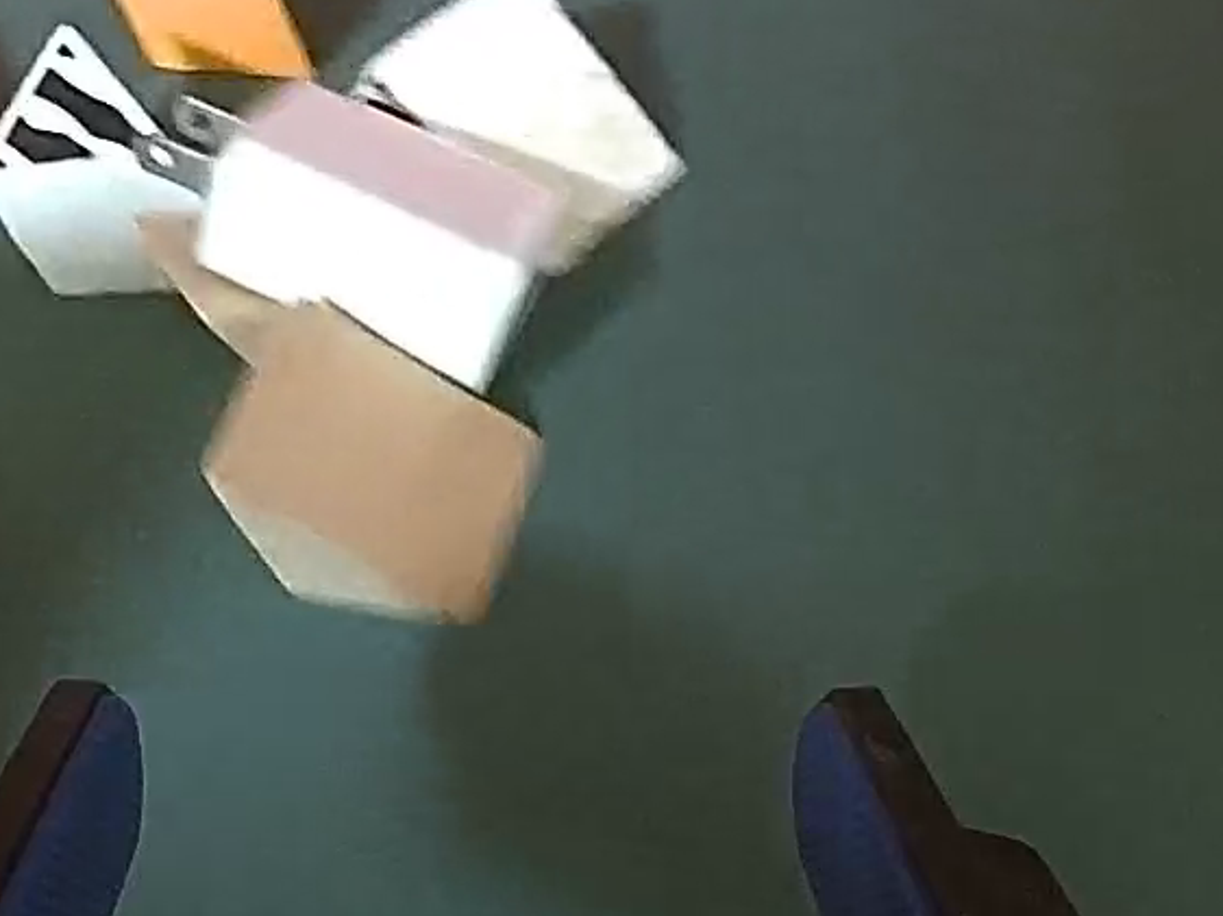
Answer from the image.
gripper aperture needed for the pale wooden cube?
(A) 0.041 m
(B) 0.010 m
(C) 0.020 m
A
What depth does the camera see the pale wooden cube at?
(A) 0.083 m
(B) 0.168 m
B
